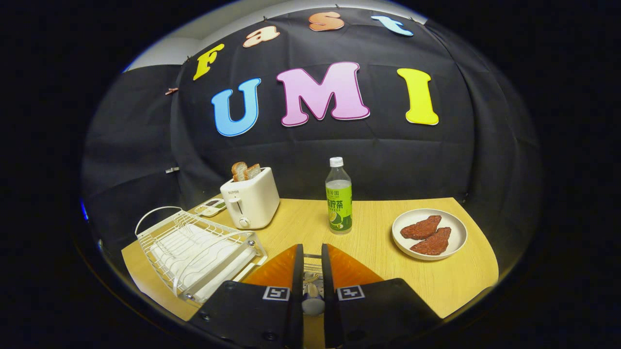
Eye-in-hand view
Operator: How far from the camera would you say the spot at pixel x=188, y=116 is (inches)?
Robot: Approx. 26.6in
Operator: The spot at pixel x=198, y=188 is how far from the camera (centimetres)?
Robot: Approx. 83.3cm
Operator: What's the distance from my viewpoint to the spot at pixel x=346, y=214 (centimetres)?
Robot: Approx. 35.2cm
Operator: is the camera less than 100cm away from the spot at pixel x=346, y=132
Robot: Yes
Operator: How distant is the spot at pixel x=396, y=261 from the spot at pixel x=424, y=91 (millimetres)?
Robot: Approx. 668mm
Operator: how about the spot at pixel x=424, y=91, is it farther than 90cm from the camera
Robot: No
